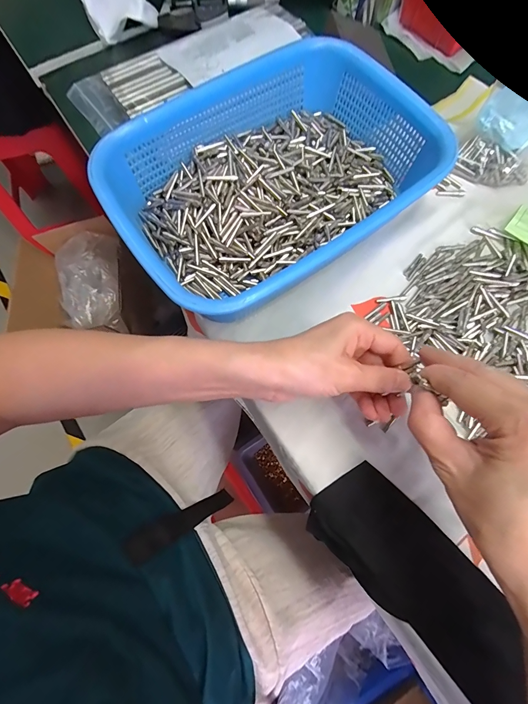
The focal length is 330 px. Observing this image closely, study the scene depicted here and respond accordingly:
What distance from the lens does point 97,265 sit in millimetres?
759

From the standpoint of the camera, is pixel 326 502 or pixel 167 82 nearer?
pixel 326 502

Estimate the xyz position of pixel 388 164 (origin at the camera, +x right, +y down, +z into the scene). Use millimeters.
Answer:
(131, -196, 343)

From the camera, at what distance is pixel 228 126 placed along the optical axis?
0.341m

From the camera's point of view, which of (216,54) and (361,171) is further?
(216,54)

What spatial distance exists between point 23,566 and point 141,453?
0.244 m

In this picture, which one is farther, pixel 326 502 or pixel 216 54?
pixel 216 54

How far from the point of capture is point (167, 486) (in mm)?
416

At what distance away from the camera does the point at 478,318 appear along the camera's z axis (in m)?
0.302

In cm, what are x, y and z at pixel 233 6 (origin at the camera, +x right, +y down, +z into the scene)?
(-4.0, -44.9, 42.6)

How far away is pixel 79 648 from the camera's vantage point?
178 millimetres

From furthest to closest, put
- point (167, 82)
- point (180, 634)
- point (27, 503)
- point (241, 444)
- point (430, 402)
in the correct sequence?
point (241, 444) → point (167, 82) → point (180, 634) → point (27, 503) → point (430, 402)

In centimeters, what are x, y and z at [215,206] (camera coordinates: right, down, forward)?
(-4.6, -13.7, 30.9)

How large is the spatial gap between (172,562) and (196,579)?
0.039 m

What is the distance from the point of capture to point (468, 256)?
0.328m

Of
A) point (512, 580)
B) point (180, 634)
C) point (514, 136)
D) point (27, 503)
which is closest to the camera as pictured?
point (512, 580)

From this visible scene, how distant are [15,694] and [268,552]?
1.148ft

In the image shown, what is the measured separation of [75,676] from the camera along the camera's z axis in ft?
0.537

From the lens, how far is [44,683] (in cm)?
15.0

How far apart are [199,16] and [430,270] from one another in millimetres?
433

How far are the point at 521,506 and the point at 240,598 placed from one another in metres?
0.364

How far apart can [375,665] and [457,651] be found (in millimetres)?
776

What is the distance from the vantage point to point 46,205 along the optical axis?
127.2 cm
